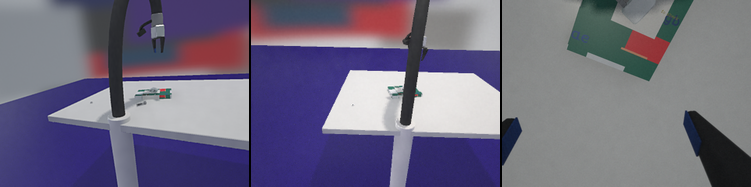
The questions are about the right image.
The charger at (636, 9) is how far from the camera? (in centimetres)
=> 26.2 centimetres.
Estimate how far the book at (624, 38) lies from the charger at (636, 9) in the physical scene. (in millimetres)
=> 50 millimetres.
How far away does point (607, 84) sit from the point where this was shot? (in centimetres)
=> 36.2 centimetres.
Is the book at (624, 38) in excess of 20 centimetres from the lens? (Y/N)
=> Y.
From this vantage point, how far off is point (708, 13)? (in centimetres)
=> 31.2 centimetres.
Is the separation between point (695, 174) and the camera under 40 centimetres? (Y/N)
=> N.
